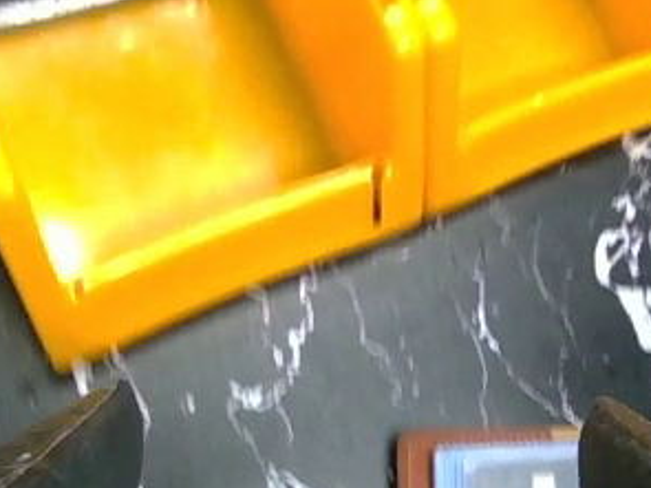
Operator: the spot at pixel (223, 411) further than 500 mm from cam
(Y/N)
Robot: N.
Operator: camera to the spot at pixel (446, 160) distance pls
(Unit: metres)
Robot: 0.290
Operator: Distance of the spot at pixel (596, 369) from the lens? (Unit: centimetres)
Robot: 34.0
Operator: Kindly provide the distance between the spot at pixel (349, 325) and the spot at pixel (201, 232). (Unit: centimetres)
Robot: 7.4
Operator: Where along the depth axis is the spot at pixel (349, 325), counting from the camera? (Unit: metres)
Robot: 0.320
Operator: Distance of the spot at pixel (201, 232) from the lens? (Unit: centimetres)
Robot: 26.8
